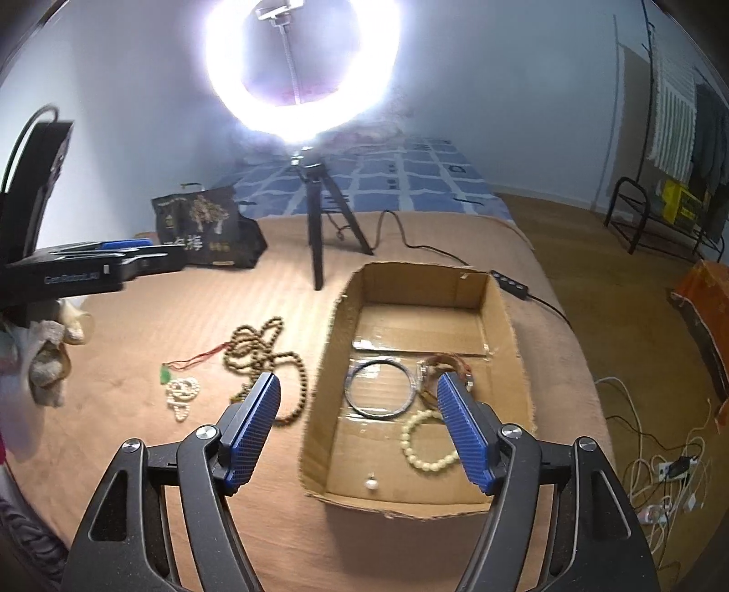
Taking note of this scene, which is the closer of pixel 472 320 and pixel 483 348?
pixel 483 348

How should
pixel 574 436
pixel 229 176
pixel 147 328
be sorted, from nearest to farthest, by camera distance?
pixel 574 436 < pixel 147 328 < pixel 229 176

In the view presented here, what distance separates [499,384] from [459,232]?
0.34 m

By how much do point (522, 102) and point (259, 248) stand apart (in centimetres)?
161.9

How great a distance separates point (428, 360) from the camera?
27.1cm

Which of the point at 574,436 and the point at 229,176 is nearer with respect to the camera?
the point at 574,436

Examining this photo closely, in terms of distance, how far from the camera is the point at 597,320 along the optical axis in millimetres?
718

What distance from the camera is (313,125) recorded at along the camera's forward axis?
298 mm

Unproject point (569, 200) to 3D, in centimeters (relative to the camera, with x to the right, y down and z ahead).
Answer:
(141.8, -68.9, 139.6)

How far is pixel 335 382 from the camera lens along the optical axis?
0.26 meters

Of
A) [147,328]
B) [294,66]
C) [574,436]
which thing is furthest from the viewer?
[147,328]

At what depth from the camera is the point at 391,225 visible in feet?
1.75

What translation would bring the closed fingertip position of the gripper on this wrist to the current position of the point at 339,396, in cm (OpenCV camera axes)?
(-2.0, 5.5, 13.4)

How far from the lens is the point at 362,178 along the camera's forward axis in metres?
0.79

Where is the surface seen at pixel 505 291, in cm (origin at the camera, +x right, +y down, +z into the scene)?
(21.6, -1.7, 37.5)

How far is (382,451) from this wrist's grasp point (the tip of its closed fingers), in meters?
0.14

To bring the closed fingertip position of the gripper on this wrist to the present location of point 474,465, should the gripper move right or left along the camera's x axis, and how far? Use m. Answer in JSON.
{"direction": "right", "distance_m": 0.034}

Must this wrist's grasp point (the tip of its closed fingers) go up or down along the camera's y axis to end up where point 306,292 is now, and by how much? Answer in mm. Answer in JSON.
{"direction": "up", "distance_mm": 52}

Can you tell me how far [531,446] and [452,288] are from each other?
0.931 ft

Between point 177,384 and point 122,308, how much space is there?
28.0 cm

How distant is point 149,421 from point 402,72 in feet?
5.46

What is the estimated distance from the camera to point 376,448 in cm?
22.8

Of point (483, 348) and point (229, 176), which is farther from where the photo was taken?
point (229, 176)

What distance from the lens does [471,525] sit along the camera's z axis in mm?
169

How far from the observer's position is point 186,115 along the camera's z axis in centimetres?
69.4

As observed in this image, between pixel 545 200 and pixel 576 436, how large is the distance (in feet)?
5.80

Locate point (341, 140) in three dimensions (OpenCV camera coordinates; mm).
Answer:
(-69, -648, 990)
